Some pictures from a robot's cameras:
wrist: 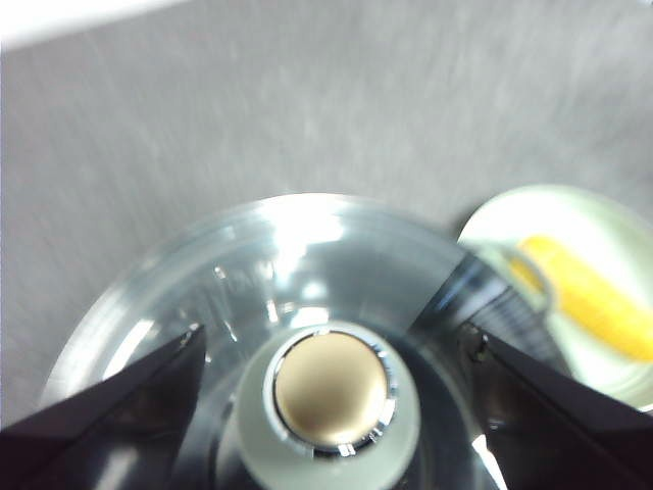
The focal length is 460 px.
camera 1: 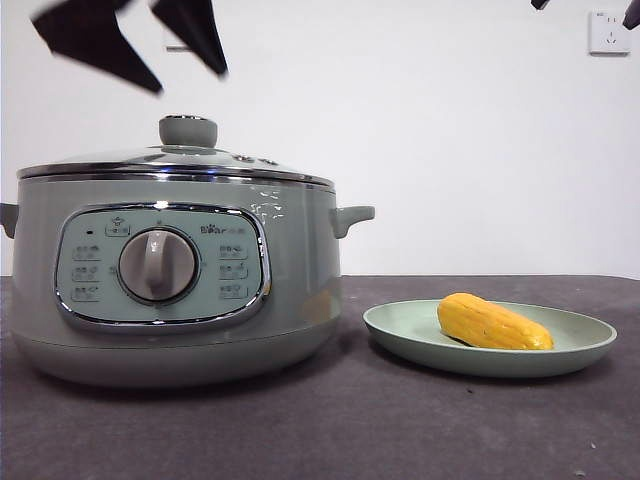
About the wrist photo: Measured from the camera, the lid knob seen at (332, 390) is 6.2 inches away.
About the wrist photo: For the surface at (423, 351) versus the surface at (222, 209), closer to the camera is the surface at (423, 351).
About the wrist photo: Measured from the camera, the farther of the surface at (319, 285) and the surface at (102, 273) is the surface at (102, 273).
